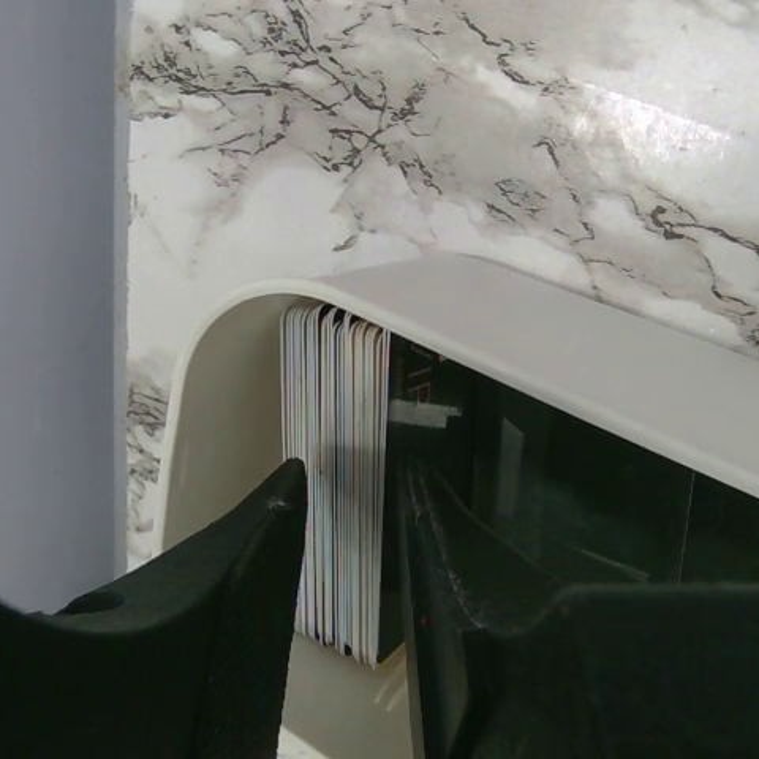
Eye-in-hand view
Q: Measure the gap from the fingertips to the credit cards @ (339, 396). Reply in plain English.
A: From the fingertips, the distance to the credit cards @ (339, 396) comes to 0.017 metres.
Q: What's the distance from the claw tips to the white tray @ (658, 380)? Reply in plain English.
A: From the fingertips, the distance to the white tray @ (658, 380) comes to 0.065 metres.
